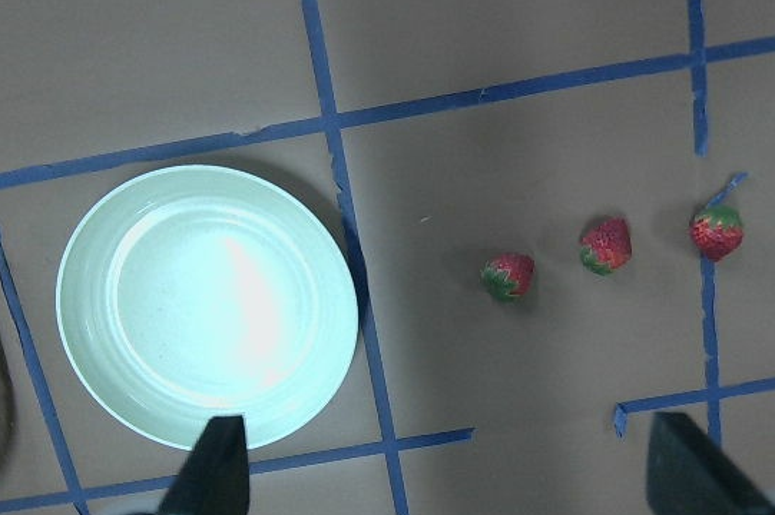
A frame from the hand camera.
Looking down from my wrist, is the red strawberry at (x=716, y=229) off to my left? no
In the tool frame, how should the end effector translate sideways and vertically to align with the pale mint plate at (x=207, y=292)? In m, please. left by 0.148 meters, down by 0.039 meters
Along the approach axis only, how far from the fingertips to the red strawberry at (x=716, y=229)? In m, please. 0.282 meters
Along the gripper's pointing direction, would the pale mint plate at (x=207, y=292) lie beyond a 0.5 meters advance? no
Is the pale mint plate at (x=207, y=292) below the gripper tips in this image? no
